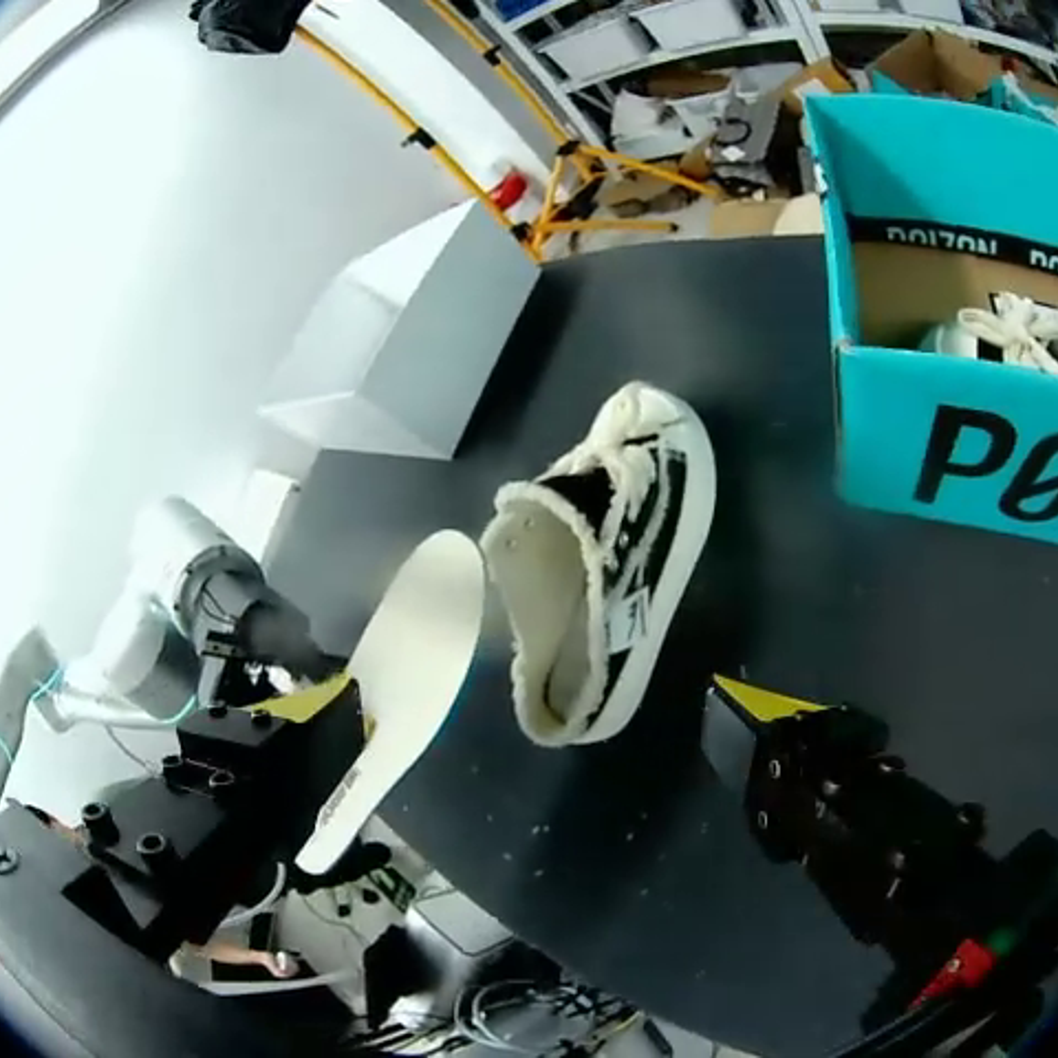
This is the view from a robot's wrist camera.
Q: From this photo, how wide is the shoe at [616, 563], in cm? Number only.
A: 13.1
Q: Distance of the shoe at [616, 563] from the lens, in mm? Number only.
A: 249
